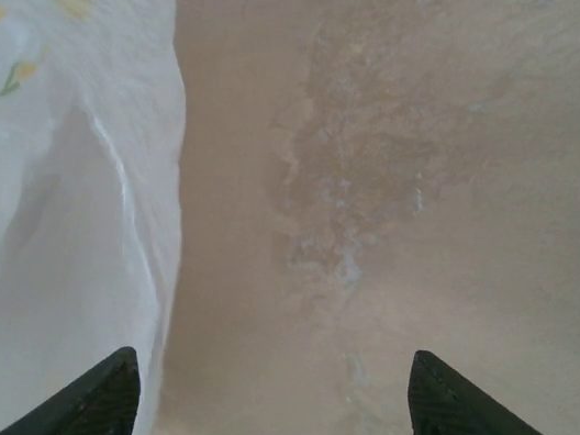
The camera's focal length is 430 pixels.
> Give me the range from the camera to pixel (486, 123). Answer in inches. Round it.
about 7 inches
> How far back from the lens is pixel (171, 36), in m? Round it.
about 0.32 meters
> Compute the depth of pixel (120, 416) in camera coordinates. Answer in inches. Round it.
about 3 inches
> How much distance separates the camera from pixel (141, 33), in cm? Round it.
about 32 centimeters
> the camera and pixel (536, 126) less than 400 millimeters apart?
yep
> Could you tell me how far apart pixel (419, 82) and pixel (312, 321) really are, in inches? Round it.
about 5 inches
